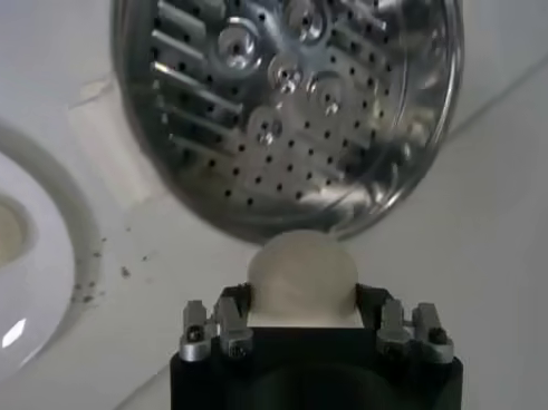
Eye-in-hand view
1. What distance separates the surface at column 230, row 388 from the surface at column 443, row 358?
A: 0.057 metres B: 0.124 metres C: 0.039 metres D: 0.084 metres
D
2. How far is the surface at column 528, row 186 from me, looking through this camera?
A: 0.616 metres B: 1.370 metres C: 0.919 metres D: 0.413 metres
A
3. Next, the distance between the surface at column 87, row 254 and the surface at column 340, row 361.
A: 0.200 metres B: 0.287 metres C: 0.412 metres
C
